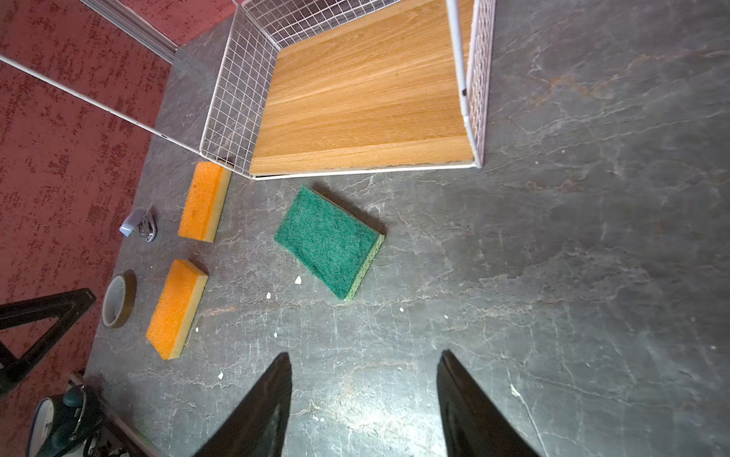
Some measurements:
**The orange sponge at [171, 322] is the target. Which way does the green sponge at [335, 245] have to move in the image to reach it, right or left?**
left

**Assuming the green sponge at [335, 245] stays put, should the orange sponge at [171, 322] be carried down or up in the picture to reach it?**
up

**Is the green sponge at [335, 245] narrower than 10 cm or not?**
yep

